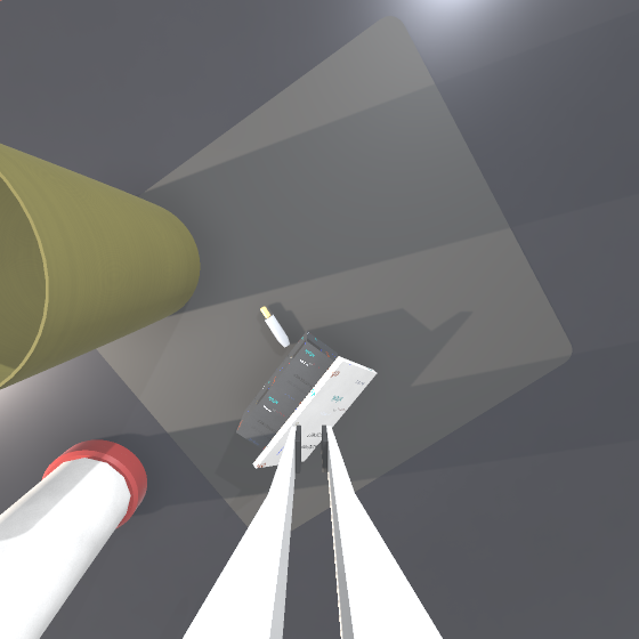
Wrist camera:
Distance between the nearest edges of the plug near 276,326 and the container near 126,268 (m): 0.06
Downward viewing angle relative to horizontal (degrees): 79
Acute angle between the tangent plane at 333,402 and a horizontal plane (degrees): 46
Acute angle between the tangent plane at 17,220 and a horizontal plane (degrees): 89
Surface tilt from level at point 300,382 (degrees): 0
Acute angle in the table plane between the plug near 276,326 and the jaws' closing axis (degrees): 58
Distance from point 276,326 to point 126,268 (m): 0.14
